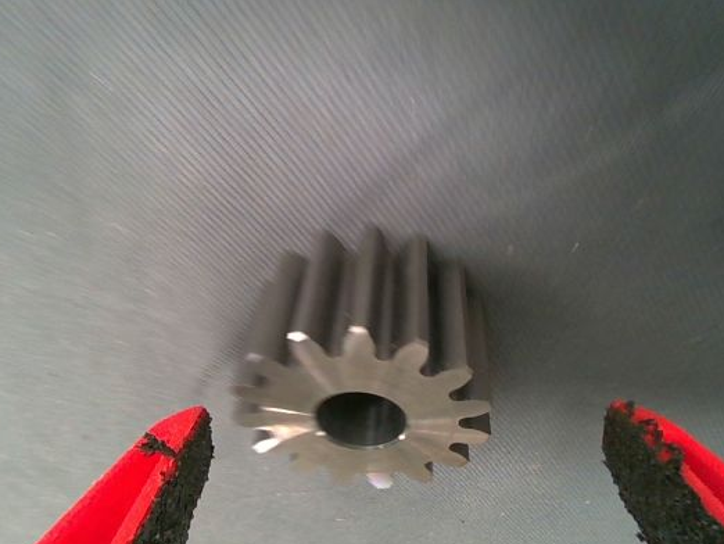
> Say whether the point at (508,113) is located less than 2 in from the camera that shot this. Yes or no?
no
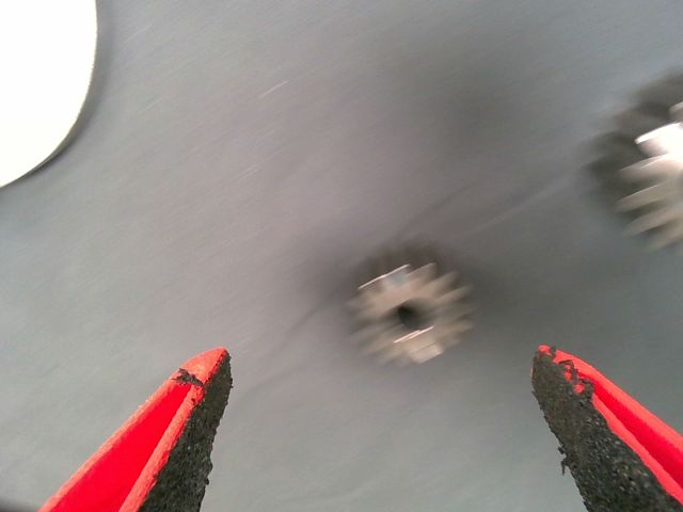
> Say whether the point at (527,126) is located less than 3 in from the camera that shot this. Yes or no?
no
